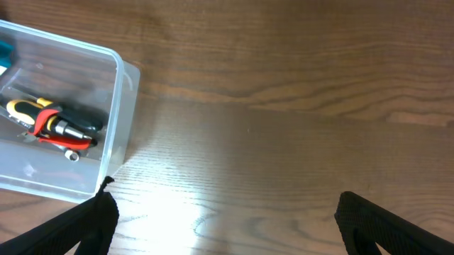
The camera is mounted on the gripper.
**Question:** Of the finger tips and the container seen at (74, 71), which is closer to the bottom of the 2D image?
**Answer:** the finger tips

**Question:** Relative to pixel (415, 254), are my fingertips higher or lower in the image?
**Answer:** higher

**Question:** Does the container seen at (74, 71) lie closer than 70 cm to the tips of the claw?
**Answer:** yes

